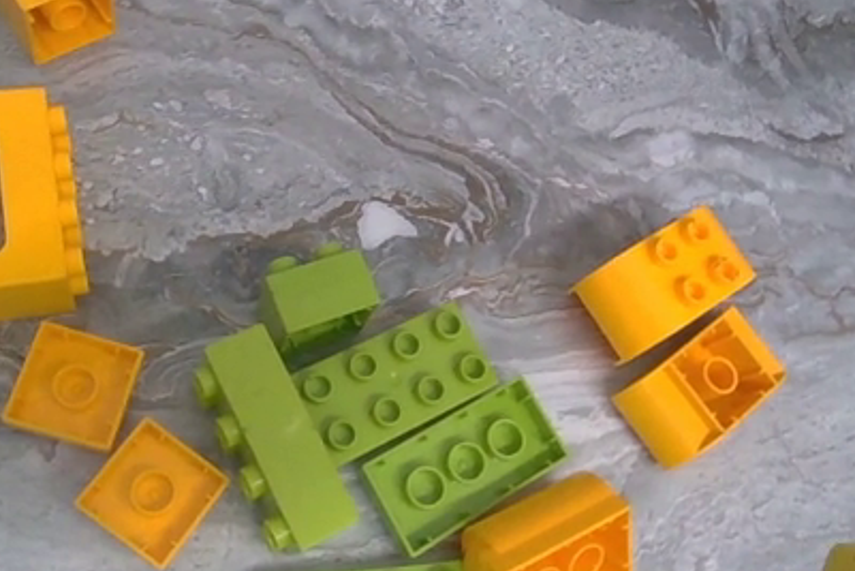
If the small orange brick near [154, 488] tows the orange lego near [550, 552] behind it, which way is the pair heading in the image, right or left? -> left
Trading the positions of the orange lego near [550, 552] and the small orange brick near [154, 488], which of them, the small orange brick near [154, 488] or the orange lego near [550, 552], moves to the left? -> the orange lego
